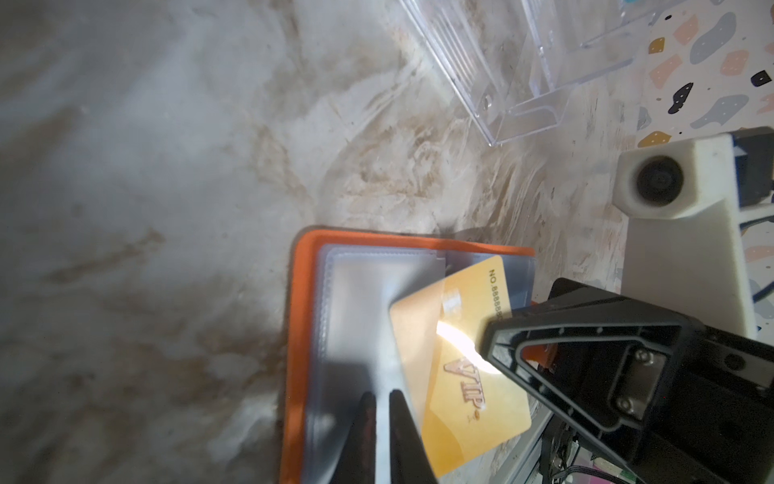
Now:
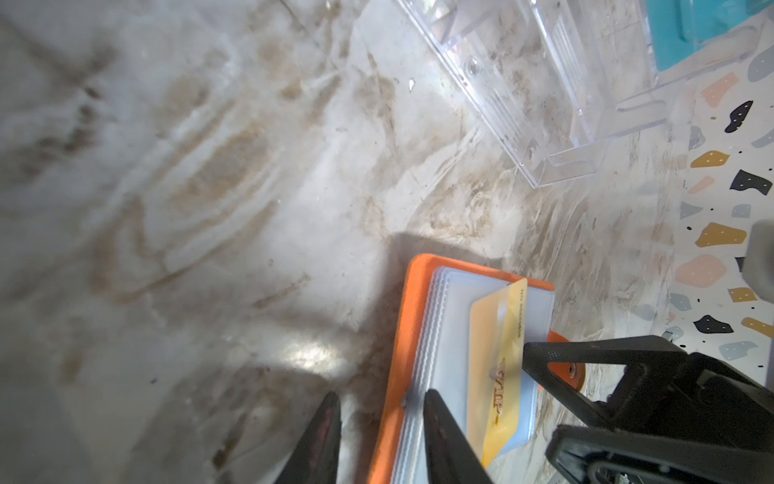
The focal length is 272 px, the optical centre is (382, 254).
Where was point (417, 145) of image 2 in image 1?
[336, 64]
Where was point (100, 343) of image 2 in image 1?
out of view
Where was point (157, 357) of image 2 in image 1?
out of view
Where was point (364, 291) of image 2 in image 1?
[263, 260]
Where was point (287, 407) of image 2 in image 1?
[138, 427]
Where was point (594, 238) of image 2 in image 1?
[552, 209]
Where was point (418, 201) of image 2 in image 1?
[342, 142]
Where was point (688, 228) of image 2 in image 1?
hidden
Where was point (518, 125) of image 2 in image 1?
[472, 65]
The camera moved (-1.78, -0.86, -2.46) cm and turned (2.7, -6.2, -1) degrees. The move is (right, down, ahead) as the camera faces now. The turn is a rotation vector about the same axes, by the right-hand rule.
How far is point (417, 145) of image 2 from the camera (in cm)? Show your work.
Match in image 1: (336, 64)
Lens distortion: small, but non-square pixels can throw off triangulation
Depth by eye ~ 11.1 cm
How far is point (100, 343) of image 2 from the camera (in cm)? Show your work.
Match in image 1: out of view, so can't triangulate
Depth by eye ~ 6.3 cm
